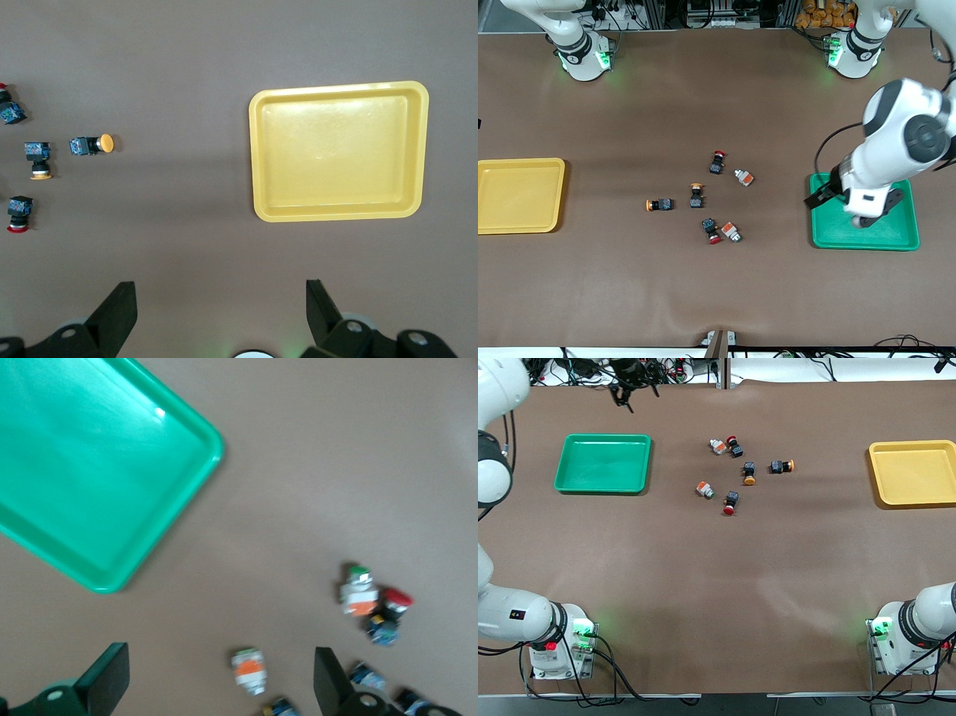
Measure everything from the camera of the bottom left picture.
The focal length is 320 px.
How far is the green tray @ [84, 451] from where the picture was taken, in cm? Roughly 37 cm
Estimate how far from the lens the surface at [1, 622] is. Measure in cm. Roughly 42 cm
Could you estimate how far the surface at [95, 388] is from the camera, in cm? Roughly 36 cm
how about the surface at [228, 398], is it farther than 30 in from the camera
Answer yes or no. No
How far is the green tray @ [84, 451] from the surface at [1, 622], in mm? Roughly 263 mm
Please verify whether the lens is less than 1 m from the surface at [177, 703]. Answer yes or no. Yes
